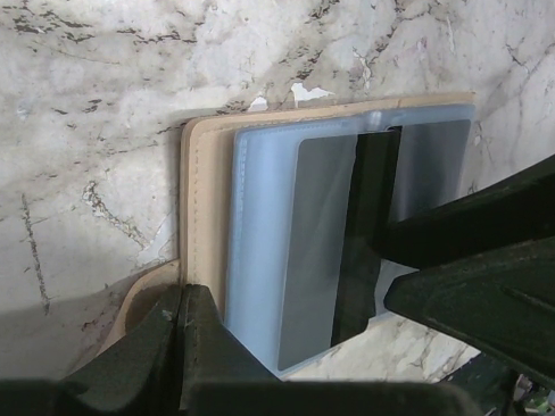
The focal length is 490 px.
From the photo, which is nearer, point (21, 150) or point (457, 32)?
point (21, 150)

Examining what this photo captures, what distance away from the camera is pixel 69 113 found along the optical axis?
11.2cm

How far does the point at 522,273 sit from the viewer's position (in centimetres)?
16.0

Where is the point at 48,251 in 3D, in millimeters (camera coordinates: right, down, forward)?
(-57, 11, 116)

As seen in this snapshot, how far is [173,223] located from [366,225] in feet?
0.28

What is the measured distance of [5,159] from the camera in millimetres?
104

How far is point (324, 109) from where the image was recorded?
0.17 metres

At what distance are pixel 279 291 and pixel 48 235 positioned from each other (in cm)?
8.3

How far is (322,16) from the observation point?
0.16 m

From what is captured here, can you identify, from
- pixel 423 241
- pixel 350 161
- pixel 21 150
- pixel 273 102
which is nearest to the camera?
pixel 21 150

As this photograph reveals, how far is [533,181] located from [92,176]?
0.15 metres

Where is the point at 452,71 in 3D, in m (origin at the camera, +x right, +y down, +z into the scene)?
(0.074, -0.059, 0.227)

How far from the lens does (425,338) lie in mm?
286

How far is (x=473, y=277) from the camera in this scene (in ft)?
0.54

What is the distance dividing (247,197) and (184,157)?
0.02 meters

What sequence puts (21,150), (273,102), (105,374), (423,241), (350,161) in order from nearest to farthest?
(105,374)
(21,150)
(273,102)
(350,161)
(423,241)

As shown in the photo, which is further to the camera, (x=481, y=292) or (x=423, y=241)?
(x=423, y=241)

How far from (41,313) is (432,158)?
0.17m

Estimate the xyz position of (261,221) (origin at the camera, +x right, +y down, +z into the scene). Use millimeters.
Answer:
(-6, 4, 156)

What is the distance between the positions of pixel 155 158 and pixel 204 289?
0.04 m

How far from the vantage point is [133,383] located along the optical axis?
2.85 inches

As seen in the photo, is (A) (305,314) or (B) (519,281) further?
(A) (305,314)

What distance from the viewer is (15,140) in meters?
0.10
